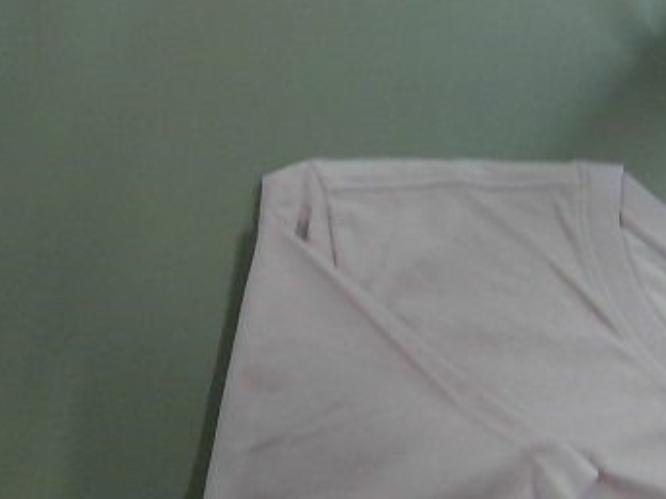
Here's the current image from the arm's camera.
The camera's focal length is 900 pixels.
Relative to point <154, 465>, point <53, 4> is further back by 2.6 in.
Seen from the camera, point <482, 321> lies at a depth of 14.9 in.
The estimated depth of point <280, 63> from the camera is 16.0 in.
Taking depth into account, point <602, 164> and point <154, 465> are 9.9 in apart.
